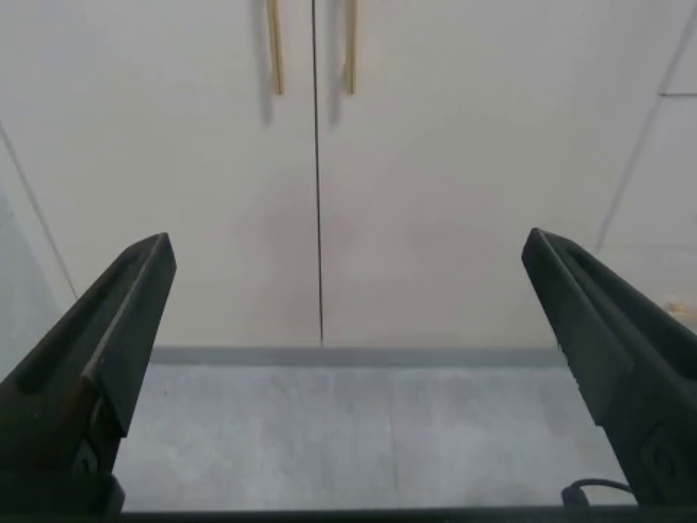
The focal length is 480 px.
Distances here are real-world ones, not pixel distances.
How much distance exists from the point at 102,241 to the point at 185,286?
144 millimetres

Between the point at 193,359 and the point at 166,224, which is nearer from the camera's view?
the point at 166,224

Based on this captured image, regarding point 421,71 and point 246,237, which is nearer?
point 421,71

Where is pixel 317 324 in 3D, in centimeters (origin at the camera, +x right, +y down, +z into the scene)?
(-5.6, 11.0, 82.5)

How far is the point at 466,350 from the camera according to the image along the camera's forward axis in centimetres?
87.3

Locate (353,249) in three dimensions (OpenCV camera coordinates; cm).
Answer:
(0.6, -1.9, 72.0)

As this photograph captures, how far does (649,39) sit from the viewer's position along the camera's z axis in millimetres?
547

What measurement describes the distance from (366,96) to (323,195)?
14.8 centimetres

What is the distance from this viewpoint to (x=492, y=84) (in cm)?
57.1

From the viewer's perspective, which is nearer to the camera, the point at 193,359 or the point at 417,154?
the point at 417,154

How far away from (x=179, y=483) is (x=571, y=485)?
0.655 meters

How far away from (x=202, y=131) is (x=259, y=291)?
0.920 feet

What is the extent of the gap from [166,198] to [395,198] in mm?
324

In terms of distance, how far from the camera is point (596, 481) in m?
0.778

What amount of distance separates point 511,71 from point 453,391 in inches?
23.54

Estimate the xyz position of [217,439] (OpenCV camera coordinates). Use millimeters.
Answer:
(-242, 326, 846)

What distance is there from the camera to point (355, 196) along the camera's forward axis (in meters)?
0.663

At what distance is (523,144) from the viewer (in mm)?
620

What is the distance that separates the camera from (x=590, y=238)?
0.715 meters

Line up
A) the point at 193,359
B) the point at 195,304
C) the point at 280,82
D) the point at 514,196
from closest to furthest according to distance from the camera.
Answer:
the point at 280,82 → the point at 514,196 → the point at 195,304 → the point at 193,359

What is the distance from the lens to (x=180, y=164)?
62.4cm

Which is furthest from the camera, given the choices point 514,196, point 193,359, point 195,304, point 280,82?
point 193,359

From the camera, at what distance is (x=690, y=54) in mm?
559
